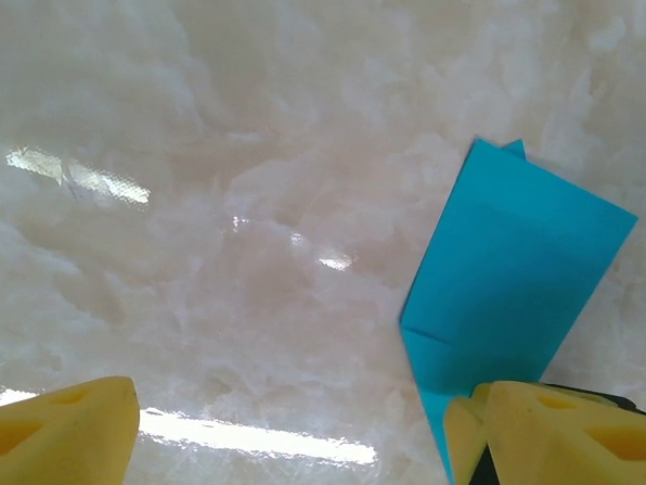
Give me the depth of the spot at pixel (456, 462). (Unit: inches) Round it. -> 7in
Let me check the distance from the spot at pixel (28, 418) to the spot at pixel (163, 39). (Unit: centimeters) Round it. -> 14cm
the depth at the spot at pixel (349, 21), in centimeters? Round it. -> 18cm
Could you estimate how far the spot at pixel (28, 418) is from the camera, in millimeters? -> 70mm
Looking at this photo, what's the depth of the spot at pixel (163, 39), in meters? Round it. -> 0.16m
